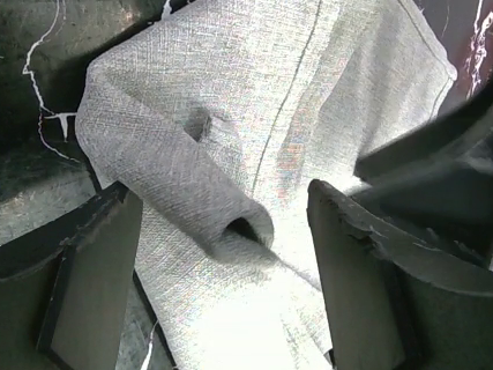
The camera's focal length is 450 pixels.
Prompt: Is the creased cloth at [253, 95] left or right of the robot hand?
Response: I'm going with right.

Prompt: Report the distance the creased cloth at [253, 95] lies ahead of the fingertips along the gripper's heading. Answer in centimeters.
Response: 5.7 cm in the pointing direction.

